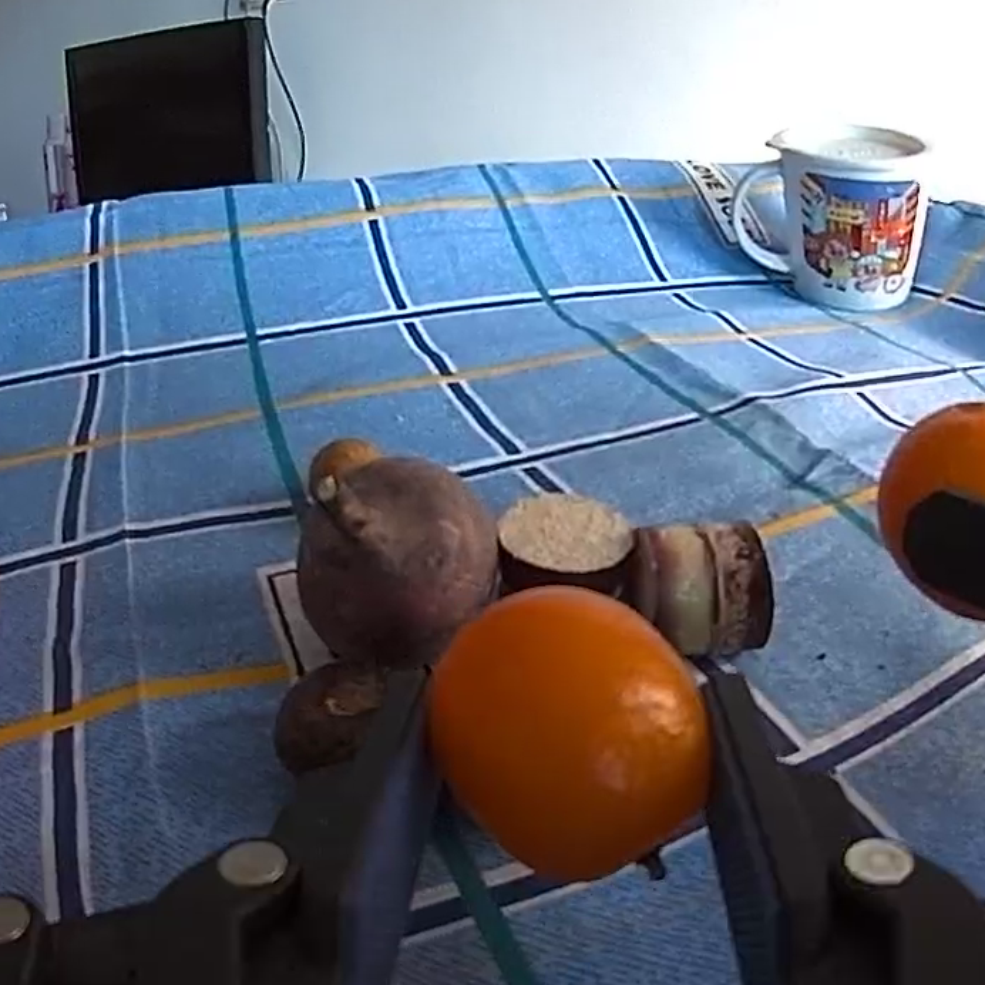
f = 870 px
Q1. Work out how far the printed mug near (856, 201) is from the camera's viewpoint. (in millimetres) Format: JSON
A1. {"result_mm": 443}

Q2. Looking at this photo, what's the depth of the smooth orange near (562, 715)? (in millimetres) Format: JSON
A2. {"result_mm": 99}

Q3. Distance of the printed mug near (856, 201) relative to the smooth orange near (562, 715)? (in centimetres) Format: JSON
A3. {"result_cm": 42.0}

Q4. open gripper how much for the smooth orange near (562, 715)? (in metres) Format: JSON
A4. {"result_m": 0.033}

